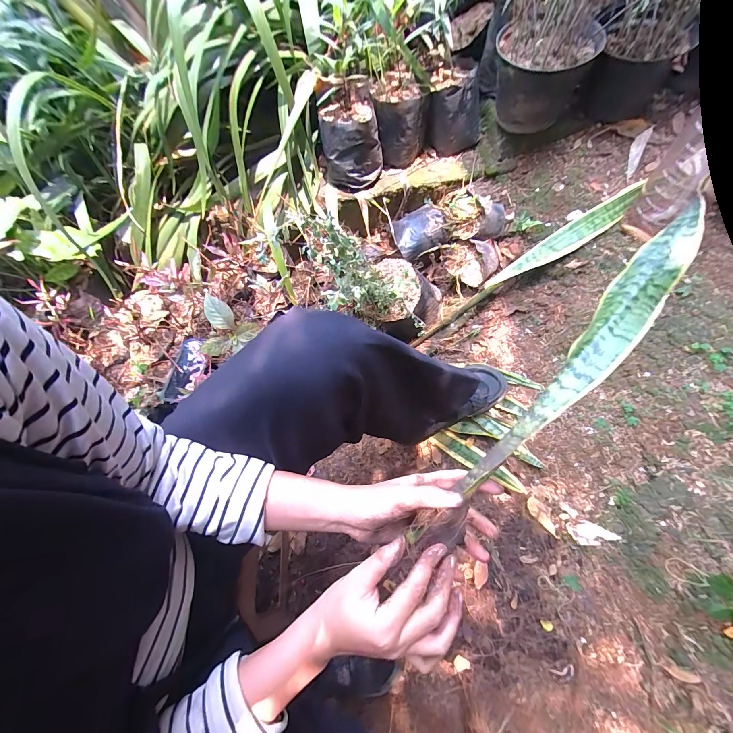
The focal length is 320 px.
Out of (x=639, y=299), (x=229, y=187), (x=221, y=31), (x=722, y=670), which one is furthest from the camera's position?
(x=229, y=187)

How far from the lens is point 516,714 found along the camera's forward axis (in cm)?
48.0

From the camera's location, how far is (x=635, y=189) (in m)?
0.614

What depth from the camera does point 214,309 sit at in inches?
17.28

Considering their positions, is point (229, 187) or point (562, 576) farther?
point (229, 187)

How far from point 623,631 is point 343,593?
50.2 cm

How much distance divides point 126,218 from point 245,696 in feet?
3.071

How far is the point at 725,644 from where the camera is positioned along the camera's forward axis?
42.0 cm

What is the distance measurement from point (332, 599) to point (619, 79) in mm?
951

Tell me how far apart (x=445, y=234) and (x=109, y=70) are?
82.2 cm

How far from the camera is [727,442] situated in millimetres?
478

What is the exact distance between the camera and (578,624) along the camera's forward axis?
1.700 feet

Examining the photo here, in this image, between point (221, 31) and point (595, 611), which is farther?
point (221, 31)

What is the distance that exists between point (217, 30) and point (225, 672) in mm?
919

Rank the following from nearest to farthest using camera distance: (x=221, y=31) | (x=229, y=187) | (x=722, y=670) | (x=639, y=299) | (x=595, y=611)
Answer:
(x=639, y=299) → (x=722, y=670) → (x=595, y=611) → (x=221, y=31) → (x=229, y=187)

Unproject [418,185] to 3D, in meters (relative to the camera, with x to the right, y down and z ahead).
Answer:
(0.122, -0.426, 0.754)

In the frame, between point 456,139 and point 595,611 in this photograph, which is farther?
point 456,139

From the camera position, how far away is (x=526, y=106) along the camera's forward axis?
24.72 inches

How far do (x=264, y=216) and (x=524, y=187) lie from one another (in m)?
0.583

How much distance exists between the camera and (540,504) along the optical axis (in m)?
0.586

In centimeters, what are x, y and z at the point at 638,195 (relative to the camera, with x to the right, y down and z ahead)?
(52.3, -32.8, 61.4)

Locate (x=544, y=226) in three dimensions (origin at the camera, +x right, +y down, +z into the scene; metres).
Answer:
(0.373, -0.293, 0.669)

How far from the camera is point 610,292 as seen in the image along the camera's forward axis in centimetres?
30.3
